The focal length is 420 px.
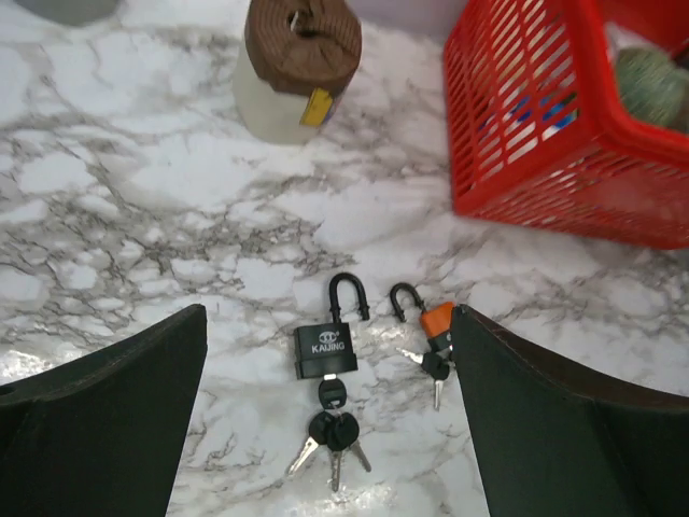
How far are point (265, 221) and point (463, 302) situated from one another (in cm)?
24.2

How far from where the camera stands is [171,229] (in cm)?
39.7

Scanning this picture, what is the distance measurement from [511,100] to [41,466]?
0.436 metres

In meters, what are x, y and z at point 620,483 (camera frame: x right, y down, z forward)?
(0.040, 0.032, 0.061)

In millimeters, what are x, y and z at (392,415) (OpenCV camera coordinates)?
(45, 152, 423)

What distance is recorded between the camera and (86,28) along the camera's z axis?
420 millimetres

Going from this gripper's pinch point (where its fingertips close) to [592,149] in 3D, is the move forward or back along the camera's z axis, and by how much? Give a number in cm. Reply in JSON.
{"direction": "forward", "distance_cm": 16.4}

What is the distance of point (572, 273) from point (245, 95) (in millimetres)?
463

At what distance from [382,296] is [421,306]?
0.044m

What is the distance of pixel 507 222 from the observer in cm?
52.6

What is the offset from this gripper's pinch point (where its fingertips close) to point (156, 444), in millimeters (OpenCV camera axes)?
(-43, 28, -40)

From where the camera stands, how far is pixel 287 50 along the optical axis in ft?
1.186

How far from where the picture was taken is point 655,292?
608mm

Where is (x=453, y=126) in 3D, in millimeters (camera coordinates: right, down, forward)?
(133, -171, 525)

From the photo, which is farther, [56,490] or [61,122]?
[61,122]

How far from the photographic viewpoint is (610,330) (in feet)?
1.830

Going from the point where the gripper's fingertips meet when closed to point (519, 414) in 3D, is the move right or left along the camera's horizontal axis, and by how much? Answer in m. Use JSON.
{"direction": "right", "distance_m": 0.044}

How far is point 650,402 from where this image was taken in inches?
2.68

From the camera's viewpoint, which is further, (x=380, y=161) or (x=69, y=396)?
(x=380, y=161)

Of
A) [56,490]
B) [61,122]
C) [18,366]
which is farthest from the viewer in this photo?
[61,122]

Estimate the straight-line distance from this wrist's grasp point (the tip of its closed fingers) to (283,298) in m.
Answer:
0.274

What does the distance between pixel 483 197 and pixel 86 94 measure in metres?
0.412

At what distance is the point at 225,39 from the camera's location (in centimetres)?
47.2

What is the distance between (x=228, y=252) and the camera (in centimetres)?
41.0

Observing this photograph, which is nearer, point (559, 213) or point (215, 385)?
point (215, 385)

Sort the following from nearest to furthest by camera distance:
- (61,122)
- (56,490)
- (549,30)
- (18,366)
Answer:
1. (56,490)
2. (18,366)
3. (549,30)
4. (61,122)

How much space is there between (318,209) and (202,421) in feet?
0.772
